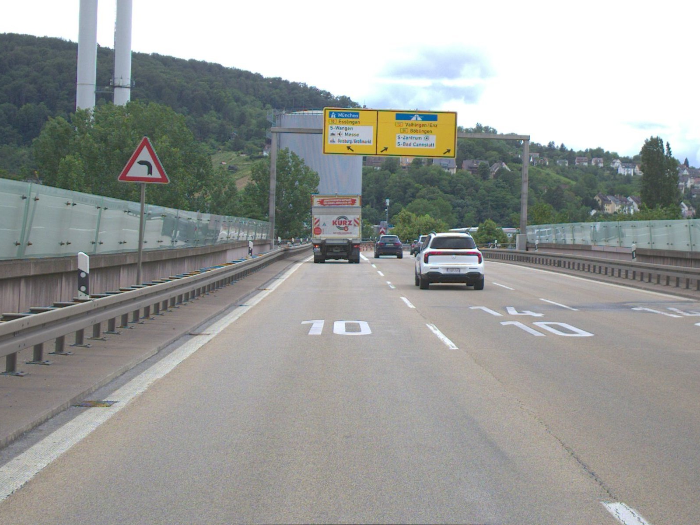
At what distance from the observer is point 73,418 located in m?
12.8

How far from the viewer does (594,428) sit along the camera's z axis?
1230 centimetres

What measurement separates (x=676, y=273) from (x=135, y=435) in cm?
3510

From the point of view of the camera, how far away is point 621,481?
9642mm

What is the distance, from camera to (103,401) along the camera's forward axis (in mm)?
13990

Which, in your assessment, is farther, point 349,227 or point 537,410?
point 349,227

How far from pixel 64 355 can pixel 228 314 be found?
438 inches

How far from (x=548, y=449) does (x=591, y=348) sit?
33.6 ft

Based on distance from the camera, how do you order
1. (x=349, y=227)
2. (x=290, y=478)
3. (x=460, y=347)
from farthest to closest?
(x=349, y=227) → (x=460, y=347) → (x=290, y=478)

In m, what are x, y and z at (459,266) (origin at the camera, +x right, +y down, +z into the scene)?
(3.11, 0.11, 42.42)

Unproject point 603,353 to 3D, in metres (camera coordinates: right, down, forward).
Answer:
(3.41, 1.22, 20.15)

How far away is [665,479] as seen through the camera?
381 inches

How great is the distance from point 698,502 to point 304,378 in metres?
7.89

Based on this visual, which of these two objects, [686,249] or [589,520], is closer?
[589,520]

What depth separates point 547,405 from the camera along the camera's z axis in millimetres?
13908

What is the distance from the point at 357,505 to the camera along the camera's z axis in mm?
8631

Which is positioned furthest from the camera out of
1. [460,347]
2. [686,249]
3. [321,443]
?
[686,249]

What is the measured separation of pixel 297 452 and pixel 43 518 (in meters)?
2.92

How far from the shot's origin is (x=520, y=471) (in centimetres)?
994

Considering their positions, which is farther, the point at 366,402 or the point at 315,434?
the point at 366,402

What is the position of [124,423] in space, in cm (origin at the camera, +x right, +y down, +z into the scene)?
(-185, 132, 1237)

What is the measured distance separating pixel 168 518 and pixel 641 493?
2927 millimetres

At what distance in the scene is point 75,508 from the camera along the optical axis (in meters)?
8.41
